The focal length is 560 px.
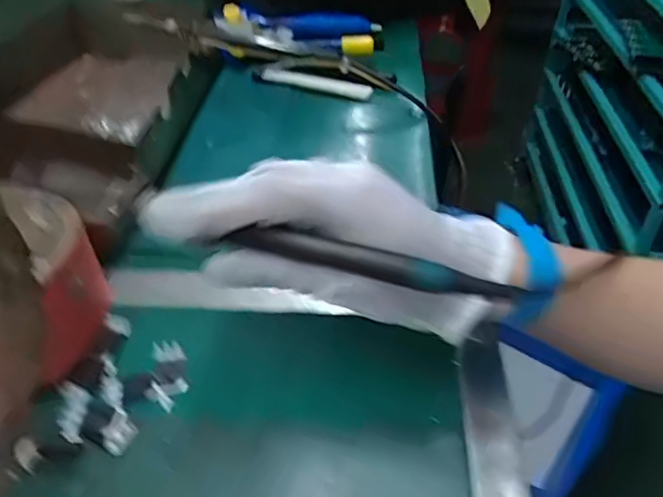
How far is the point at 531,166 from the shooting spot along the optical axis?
1787 millimetres

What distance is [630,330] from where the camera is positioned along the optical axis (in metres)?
0.307

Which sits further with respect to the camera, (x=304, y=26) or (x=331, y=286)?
(x=304, y=26)

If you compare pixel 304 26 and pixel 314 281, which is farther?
pixel 304 26

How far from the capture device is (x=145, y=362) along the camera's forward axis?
314 mm

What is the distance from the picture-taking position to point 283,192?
0.244 meters

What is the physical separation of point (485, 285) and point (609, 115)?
107.8cm

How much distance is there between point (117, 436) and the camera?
0.278 m

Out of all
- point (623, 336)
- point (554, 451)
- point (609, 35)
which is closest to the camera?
point (623, 336)

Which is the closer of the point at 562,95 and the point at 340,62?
the point at 340,62

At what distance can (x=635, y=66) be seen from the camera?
1.001 meters

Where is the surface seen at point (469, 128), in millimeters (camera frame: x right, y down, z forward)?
(457, -397, 1845)

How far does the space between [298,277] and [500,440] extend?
128 millimetres

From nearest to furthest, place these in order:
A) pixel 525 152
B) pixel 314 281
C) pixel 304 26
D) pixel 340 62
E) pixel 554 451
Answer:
pixel 314 281, pixel 340 62, pixel 304 26, pixel 554 451, pixel 525 152

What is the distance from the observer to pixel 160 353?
1.039 ft

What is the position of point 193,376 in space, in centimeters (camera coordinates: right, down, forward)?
(-7.7, 7.1, 30.9)

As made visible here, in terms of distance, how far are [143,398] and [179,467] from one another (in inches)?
1.81

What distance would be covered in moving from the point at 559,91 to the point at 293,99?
1.183m

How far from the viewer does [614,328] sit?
1.013 ft

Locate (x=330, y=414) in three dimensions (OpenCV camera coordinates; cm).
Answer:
(-0.1, 8.6, 28.7)

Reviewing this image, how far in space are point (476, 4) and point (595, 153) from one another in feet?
2.264

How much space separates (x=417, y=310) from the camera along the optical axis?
0.887 ft

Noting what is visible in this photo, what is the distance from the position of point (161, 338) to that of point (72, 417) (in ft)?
0.206
